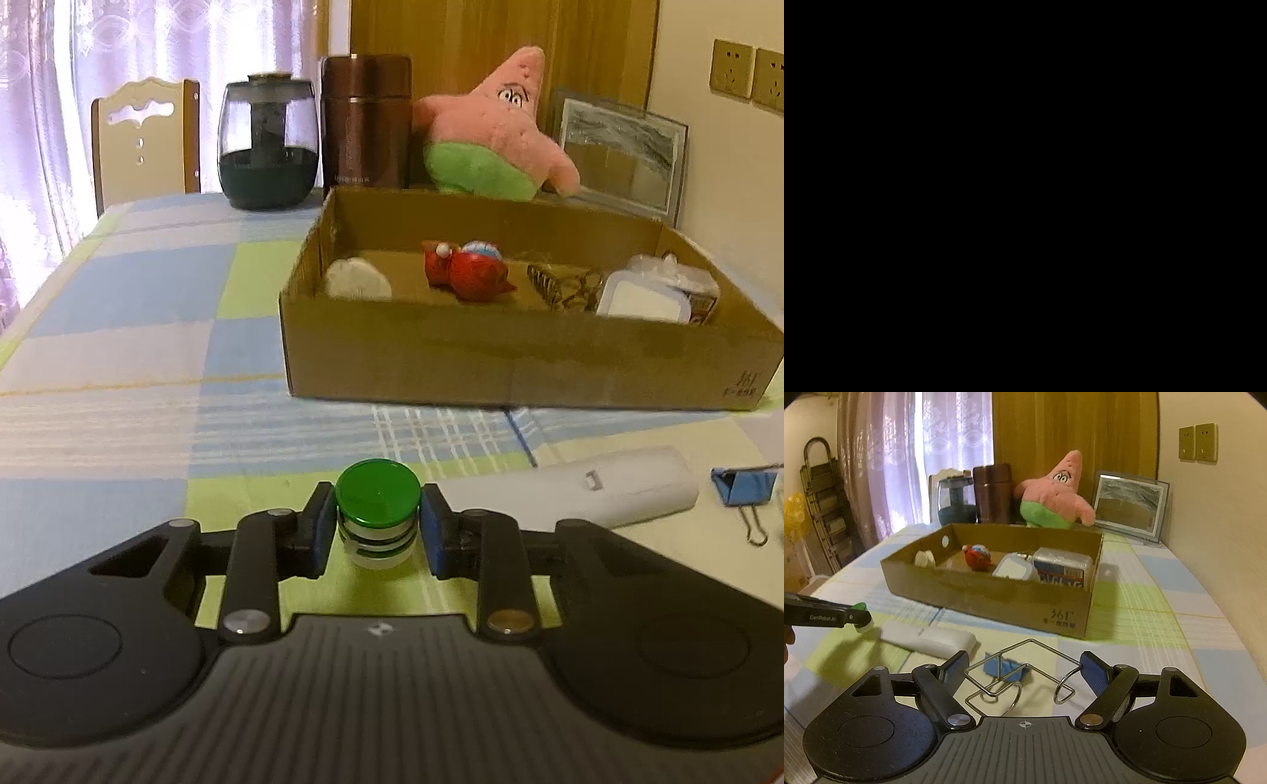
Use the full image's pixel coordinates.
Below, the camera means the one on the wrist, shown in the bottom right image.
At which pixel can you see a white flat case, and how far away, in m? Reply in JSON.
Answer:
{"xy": [929, 638], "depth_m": 0.239}

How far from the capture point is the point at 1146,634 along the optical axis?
0.255 metres

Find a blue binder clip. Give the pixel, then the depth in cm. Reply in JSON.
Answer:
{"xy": [1004, 668], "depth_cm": 20.4}

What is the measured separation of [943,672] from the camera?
9.7 centimetres

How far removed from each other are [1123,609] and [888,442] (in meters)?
1.969

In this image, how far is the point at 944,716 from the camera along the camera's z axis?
58 millimetres

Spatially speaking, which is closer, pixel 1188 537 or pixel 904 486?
pixel 1188 537

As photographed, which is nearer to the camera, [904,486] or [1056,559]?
[1056,559]

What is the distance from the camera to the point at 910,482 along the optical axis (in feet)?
4.565

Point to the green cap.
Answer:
(861, 606)

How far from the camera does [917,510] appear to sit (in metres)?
1.508

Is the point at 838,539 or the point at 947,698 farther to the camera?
the point at 838,539

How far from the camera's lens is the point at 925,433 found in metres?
1.178

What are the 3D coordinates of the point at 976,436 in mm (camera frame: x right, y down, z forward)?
(-329, -1113, 1208)

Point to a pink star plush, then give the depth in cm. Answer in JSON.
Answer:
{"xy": [1053, 492], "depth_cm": 50.7}

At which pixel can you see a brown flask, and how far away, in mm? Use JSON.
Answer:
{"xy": [992, 493], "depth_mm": 551}

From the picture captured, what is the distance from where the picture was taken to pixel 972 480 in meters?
0.571

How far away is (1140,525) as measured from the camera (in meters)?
0.519

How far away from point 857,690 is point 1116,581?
378mm

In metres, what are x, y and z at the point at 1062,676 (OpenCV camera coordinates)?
(0.037, 0.075, 0.213)

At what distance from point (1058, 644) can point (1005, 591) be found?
0.276 feet

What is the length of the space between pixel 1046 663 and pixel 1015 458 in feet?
1.965
